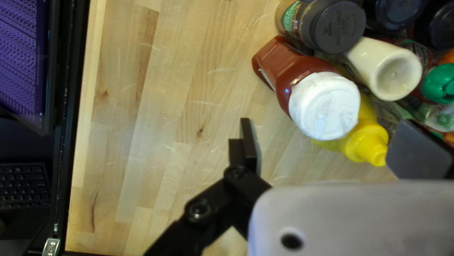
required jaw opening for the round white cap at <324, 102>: 5.3 cm.
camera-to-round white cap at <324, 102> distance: 18.6 cm.
